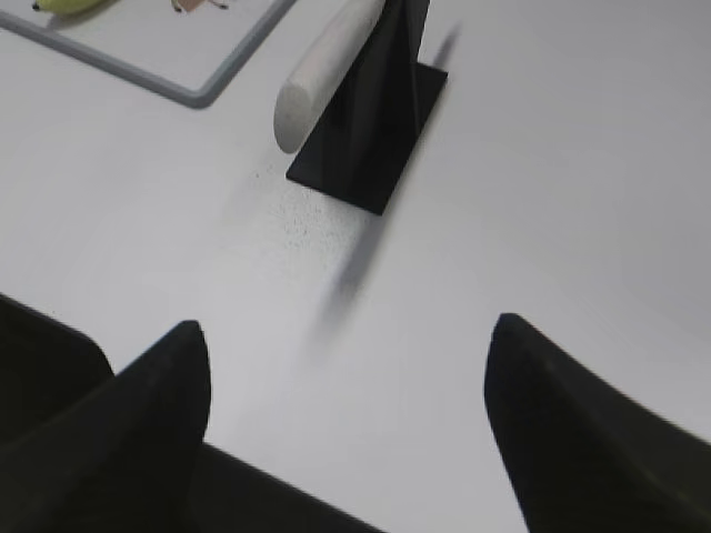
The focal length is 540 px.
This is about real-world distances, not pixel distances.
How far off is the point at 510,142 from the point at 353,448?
26.7 cm

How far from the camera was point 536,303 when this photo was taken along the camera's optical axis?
374mm

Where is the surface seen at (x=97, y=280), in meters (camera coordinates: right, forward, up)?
(-0.170, 0.359, -0.022)

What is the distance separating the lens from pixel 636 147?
44.8 centimetres

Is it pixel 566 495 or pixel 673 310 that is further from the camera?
pixel 673 310

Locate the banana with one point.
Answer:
(68, 6)

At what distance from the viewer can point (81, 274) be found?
0.360m

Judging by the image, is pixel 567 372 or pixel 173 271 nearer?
pixel 567 372

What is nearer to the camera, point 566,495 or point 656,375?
point 566,495

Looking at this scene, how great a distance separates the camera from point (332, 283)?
14.59 inches

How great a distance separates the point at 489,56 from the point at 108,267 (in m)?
0.359

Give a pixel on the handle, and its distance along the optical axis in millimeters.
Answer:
[323, 78], 255 millimeters

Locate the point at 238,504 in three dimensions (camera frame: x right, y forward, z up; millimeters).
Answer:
(-65, 299, -141)

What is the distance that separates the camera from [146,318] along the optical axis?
34.8cm

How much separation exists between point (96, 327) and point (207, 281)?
7.2cm

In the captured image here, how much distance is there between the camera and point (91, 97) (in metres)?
0.432

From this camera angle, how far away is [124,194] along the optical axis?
0.392 metres

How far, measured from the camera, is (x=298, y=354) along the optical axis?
344mm

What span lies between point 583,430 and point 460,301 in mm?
296
